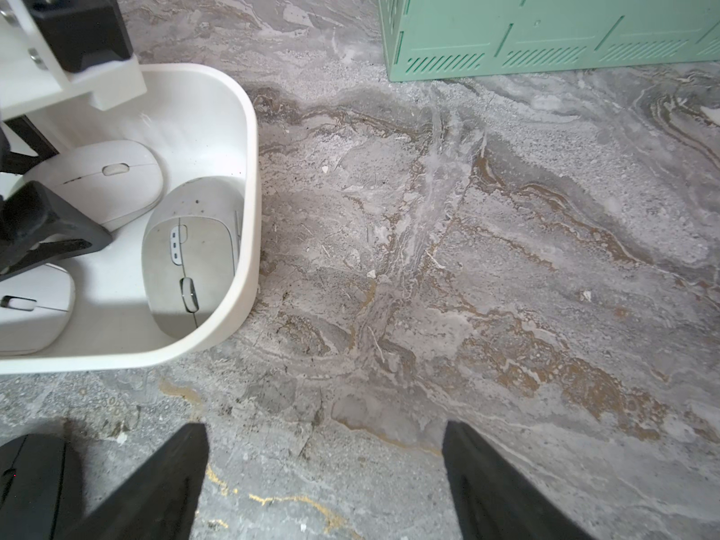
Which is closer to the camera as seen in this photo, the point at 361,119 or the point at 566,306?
the point at 566,306

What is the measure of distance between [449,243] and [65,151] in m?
0.276

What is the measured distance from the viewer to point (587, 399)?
202 mm

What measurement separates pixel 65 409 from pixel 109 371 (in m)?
0.033

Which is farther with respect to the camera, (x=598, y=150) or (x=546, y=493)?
(x=598, y=150)

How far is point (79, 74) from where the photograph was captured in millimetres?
125

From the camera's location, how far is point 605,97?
0.893 ft

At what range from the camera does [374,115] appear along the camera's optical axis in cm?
25.3

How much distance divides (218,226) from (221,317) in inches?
2.46

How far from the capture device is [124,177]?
196 mm

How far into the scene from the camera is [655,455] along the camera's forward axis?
7.74 inches

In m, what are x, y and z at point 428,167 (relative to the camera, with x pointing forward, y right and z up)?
(0.242, 0.051, 0.075)

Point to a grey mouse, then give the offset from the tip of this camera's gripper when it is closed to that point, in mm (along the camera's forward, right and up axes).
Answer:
(191, 252), offset (70, -88, 59)

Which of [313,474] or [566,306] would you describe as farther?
[566,306]

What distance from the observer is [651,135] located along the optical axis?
263mm

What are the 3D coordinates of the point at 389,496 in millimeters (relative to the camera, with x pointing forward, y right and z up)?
(177, 16, -121)

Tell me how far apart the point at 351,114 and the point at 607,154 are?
202 mm

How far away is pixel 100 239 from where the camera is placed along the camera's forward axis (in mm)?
185
